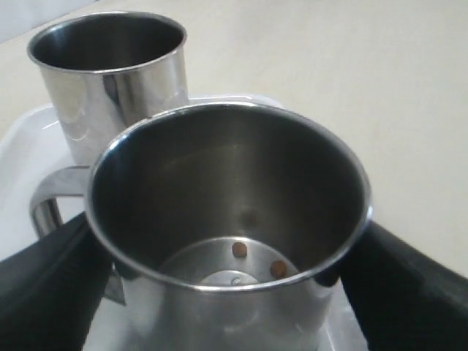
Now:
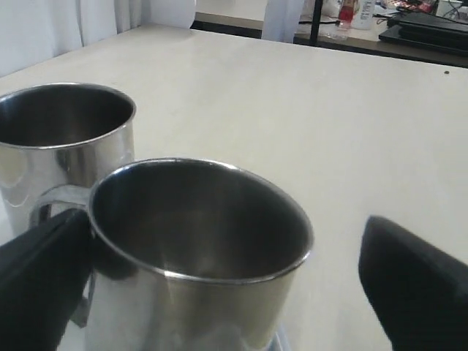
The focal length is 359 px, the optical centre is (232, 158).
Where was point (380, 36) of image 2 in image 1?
out of view
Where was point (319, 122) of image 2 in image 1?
[378, 52]
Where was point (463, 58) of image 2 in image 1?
out of view
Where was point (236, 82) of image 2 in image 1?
[283, 14]
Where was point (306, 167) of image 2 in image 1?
[365, 99]
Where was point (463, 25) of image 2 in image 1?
out of view
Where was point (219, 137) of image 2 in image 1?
[268, 72]
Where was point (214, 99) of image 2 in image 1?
[261, 33]
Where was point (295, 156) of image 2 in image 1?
[351, 89]
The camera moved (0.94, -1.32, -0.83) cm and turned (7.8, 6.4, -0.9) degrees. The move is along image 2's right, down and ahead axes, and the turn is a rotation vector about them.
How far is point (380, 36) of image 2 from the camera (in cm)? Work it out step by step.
Match in image 1: out of view, so can't triangulate
Depth by eye ≈ 98.8 cm
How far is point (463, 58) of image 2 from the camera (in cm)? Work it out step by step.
Match in image 1: out of view, so can't triangulate
Depth by eye ≈ 88.6 cm
